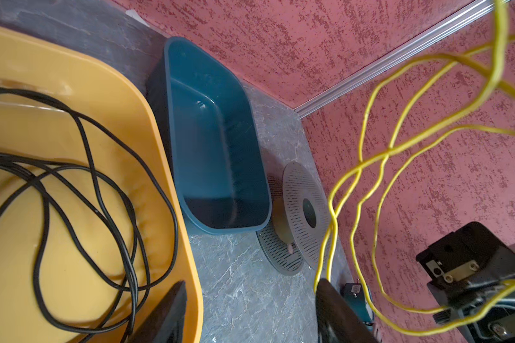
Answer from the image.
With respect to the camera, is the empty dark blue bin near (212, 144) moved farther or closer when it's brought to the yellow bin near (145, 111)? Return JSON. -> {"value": "closer"}
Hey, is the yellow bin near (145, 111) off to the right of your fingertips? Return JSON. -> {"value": false}
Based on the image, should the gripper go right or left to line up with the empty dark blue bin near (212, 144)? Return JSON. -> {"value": "left"}
